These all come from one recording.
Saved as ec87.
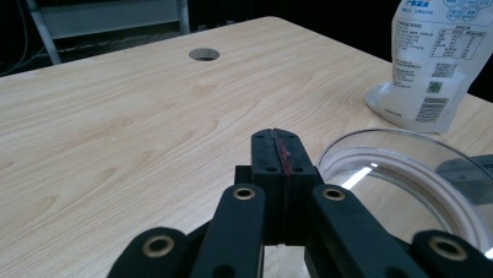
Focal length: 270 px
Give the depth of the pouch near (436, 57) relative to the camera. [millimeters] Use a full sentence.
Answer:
The pouch near (436, 57) sits 266 mm from the camera.
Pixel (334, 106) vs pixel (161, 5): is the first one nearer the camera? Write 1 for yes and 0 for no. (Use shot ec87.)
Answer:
1
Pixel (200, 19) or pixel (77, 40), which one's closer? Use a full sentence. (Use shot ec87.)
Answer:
Depth-wise, of pixel (77, 40) and pixel (200, 19), the nearer is pixel (77, 40).
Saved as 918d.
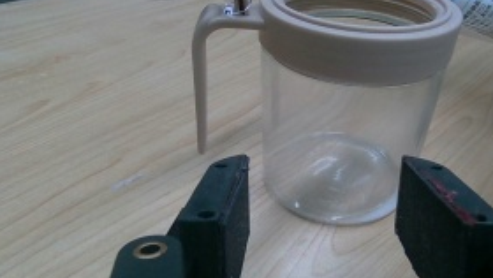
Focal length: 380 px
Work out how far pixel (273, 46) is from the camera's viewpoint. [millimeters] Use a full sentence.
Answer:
As far as I can tell, pixel (273, 46) is 145 mm from the camera.
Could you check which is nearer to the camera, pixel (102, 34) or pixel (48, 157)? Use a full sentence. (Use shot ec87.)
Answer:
Between pixel (102, 34) and pixel (48, 157), the lens is nearest to pixel (48, 157).
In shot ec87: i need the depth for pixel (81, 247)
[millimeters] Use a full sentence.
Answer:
The range from the camera to pixel (81, 247) is 188 mm.
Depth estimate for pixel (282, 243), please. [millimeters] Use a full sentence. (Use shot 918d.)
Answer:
Pixel (282, 243) is at a depth of 170 mm.
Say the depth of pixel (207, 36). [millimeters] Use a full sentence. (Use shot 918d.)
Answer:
The distance between the camera and pixel (207, 36) comes out to 154 mm.
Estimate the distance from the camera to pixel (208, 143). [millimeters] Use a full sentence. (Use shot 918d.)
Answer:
The distance from the camera to pixel (208, 143) is 234 mm.
